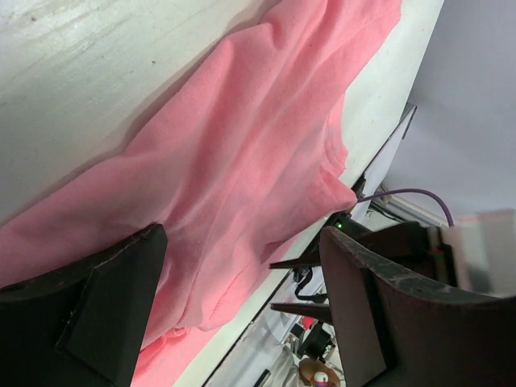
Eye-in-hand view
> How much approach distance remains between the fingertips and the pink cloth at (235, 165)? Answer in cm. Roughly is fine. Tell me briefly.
The pink cloth: 3 cm.
